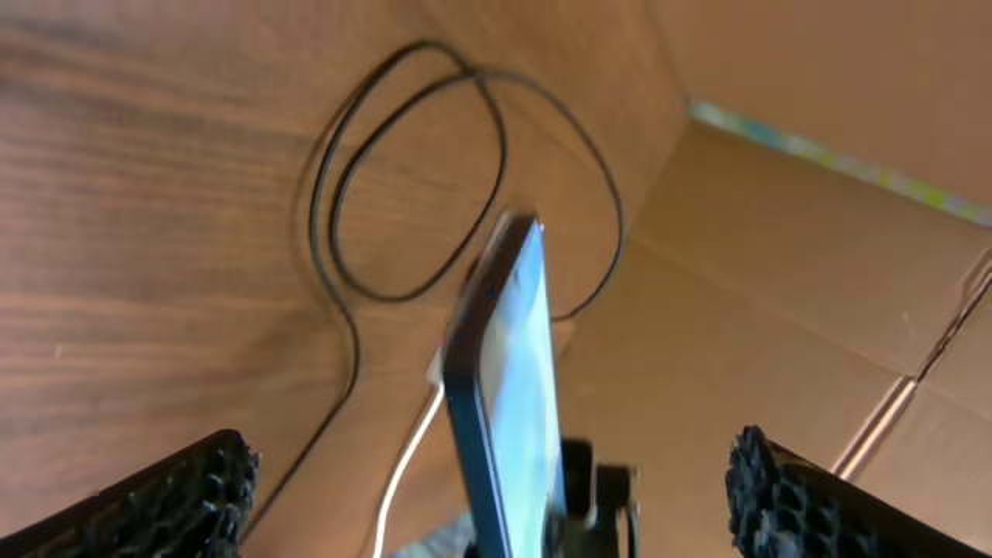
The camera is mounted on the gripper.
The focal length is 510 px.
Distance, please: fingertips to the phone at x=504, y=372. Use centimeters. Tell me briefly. Distance is 1.8 centimetres.
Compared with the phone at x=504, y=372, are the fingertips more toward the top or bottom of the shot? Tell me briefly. The fingertips are closer to the bottom edge than the phone at x=504, y=372.
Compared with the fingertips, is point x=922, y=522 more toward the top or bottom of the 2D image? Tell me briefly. Point x=922, y=522 is nearer the bottom of the 2D image than the fingertips.
